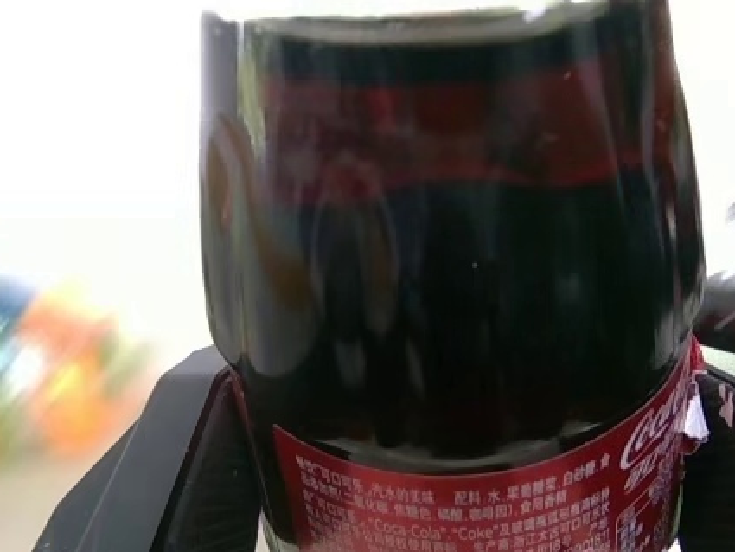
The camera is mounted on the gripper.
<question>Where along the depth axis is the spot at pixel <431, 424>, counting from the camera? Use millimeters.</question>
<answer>60 mm or so.</answer>
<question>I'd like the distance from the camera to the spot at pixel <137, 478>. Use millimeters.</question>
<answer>It's roughly 66 mm from the lens.</answer>
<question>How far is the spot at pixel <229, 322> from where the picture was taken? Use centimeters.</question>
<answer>The camera is 7.0 cm from the spot at pixel <229, 322>.</answer>
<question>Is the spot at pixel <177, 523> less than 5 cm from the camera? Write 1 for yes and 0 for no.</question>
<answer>0</answer>
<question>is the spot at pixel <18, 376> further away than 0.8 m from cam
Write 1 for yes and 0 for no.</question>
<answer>0</answer>
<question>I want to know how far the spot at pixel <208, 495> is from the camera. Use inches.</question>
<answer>Somewhere near 2.7 in.</answer>
